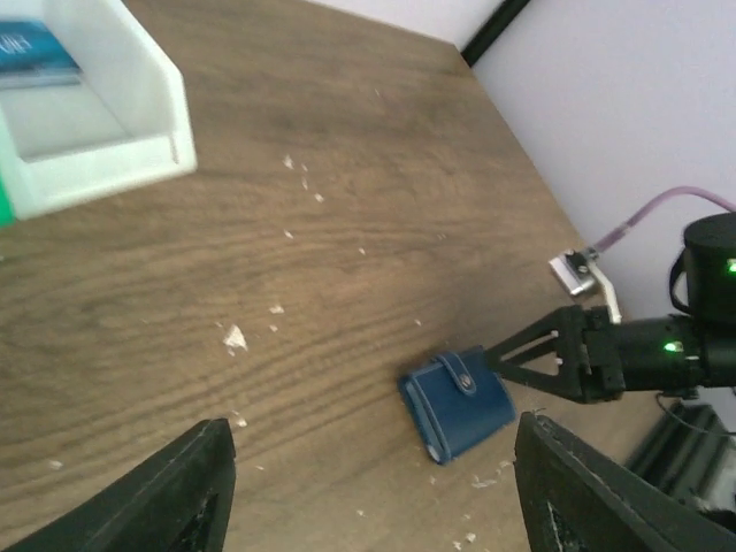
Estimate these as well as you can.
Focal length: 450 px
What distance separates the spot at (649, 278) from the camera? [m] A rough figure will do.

0.71 m.

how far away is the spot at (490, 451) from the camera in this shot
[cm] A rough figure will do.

40 cm.

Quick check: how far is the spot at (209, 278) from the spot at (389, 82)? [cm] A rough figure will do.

43 cm.

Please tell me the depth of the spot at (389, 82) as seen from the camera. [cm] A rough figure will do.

63 cm.

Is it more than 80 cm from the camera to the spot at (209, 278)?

No.

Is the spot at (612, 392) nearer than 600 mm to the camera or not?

Yes.

